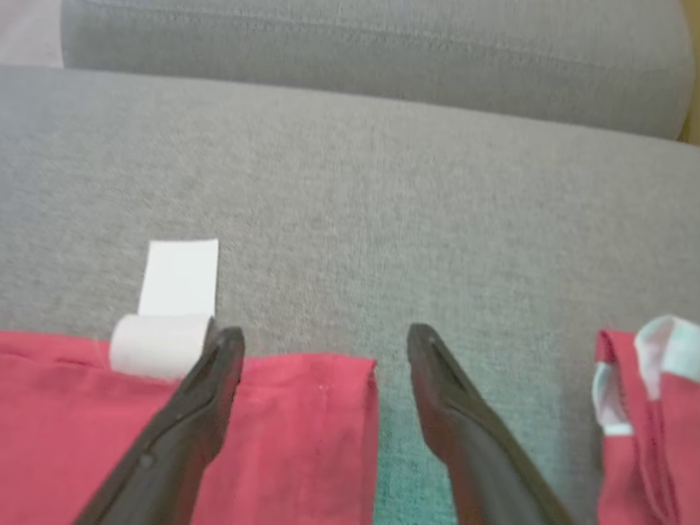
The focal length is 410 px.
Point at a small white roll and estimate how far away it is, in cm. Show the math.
Pixel: (157, 341)
Edges: (160, 316), (160, 377)
Apparent size = 377 − 316 = 61 px
Actual size ≈ 1.9 cm
Depth = focal length × actual size / apparent size = 410 × 1.9 / 61 = 12.8 cm
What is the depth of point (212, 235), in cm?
15.6
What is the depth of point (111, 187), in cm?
16.7
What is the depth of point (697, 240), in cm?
17.3
